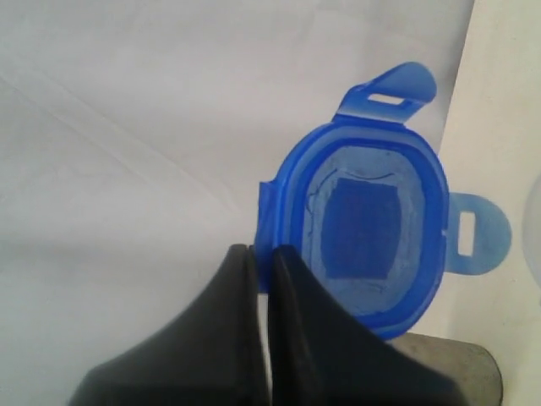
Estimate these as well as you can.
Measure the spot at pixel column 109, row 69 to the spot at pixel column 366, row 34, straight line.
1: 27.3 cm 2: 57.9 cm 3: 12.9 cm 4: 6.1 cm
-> 1
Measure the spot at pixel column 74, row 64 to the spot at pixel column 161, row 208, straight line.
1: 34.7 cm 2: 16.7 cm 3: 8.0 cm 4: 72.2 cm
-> 2
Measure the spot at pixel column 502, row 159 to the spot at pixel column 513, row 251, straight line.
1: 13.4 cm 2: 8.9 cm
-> 2
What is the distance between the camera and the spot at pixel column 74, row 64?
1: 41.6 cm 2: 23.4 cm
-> 1
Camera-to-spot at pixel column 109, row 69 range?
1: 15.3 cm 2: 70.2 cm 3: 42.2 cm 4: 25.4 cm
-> 3
